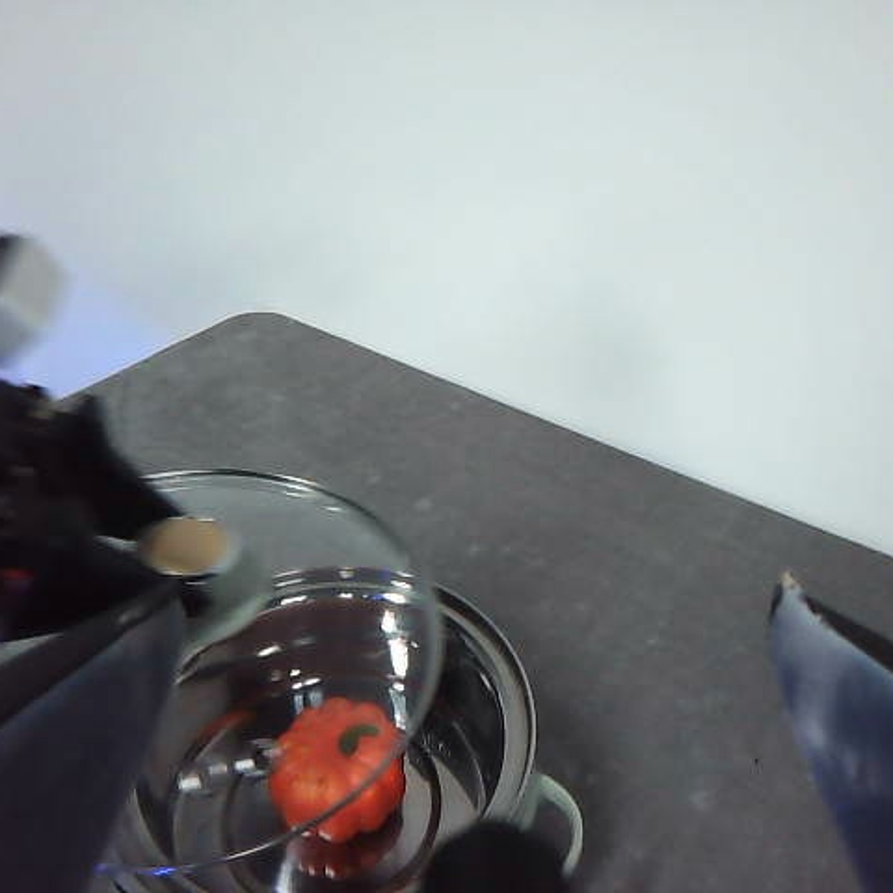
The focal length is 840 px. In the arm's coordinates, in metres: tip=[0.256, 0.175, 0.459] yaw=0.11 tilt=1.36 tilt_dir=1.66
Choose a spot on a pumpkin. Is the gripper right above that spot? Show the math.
Pumpkin: at (339, 765)
Where the gripper would land: below the image
Offset right in the image ≈ -0.046 m
Offset up in the image ≈ 0.208 m
Image right, in the arm's axes = (cos(yaw), sin(yaw)) = (cos(0.11), sin(0.11)) = (0.994, 0.110)
Image up, in the arm's axes = (-sin(yaw), cos(yaw)) = (-0.110, 0.994)
Move = offset right × image right + offset up × image up = -0.046 × (0.994, 0.110) + 0.208 × (-0.110, 0.994) = (-0.069, 0.202) m
Goal = tip + move = (0.256, 0.175) + (-0.069, 0.202) = (0.187, 0.377) m
Length of the move = √((-0.069)² + 0.202²) = 0.213 m
Lined up (within 0.02 m)? 0.213 ≥ 0.02, so no
